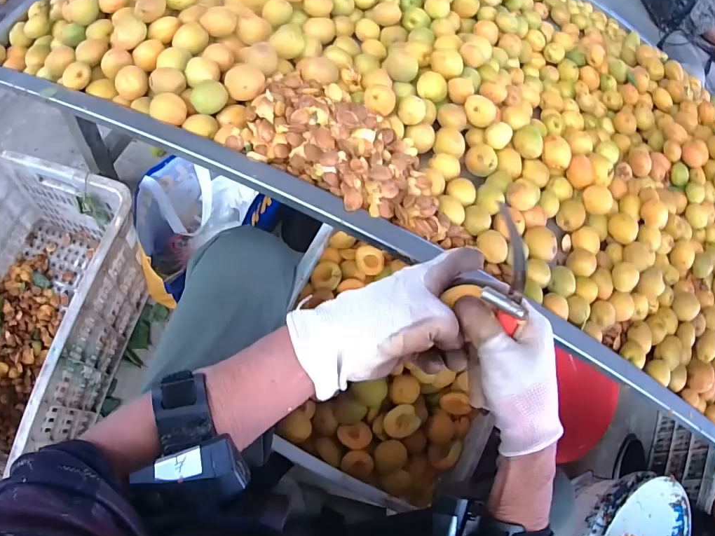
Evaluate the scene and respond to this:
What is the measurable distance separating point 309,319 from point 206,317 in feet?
0.507

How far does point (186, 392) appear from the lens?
244 mm

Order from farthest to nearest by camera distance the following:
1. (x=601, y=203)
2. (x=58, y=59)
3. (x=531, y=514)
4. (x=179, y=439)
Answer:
(x=601, y=203), (x=58, y=59), (x=531, y=514), (x=179, y=439)

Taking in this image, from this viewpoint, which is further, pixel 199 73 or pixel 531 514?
pixel 199 73

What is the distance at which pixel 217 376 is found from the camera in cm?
25.9

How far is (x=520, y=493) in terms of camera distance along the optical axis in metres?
0.273

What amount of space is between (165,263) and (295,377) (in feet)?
1.892

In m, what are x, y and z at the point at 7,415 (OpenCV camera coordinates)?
(-0.662, 0.281, 0.585)

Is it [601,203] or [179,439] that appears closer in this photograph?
[179,439]

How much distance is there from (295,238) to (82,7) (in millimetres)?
602

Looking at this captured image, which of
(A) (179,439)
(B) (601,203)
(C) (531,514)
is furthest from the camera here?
(B) (601,203)

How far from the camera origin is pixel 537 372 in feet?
0.932

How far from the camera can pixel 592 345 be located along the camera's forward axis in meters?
0.469

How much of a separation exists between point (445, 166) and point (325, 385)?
34.2cm

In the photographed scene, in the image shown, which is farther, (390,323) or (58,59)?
(58,59)

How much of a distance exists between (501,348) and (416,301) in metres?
0.072

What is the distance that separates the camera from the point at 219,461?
21.1 centimetres

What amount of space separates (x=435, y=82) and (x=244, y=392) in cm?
47.2

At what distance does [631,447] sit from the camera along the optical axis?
34.92 inches

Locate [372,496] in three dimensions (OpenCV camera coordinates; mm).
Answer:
(29, 295, 505)

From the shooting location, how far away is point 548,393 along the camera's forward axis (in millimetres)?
284

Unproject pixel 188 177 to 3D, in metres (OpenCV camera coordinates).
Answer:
(-0.319, -0.179, 0.769)

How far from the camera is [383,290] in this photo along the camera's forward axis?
28.1 centimetres
